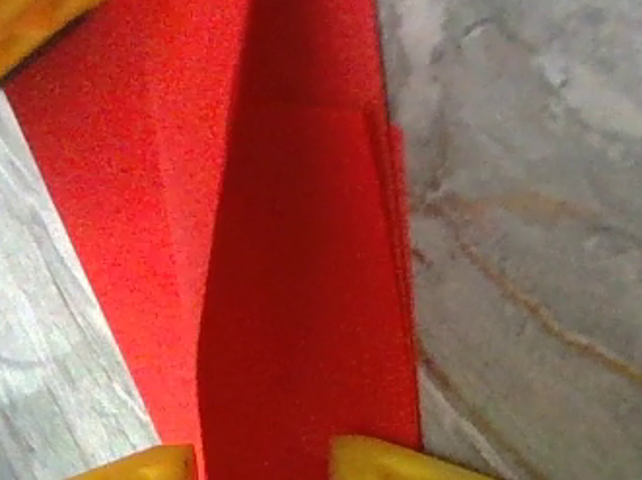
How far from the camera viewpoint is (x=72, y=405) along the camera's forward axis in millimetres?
222

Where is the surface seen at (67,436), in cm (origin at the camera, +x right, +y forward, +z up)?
(-8.0, 23.7, -6.2)

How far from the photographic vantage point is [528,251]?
0.071m

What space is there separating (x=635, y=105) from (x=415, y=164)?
2.5 cm

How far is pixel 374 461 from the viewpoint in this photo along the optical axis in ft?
0.280

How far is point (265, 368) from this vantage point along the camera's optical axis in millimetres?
97

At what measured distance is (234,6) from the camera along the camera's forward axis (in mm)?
89

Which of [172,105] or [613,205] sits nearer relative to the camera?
[613,205]

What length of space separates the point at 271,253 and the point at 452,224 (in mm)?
24

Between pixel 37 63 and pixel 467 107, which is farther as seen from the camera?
pixel 37 63

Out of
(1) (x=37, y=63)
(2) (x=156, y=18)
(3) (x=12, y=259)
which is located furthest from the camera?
(3) (x=12, y=259)

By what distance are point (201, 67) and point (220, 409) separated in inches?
1.78

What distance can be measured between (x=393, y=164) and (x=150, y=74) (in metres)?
0.049

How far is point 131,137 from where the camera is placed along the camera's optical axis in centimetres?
12.4

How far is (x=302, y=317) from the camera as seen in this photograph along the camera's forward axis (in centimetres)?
9.2

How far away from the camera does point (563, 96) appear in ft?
0.206

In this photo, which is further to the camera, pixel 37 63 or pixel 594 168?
pixel 37 63

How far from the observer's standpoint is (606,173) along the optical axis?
6.2 centimetres

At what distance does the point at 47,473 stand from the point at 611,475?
9.97 inches

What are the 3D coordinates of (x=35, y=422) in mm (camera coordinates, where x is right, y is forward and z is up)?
(-103, 271, -66)

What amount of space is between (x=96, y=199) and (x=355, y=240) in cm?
7.3

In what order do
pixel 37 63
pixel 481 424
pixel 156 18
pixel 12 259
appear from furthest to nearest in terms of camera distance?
pixel 12 259, pixel 37 63, pixel 156 18, pixel 481 424

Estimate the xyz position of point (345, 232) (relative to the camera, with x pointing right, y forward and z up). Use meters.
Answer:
(0.003, 0.086, 0.001)
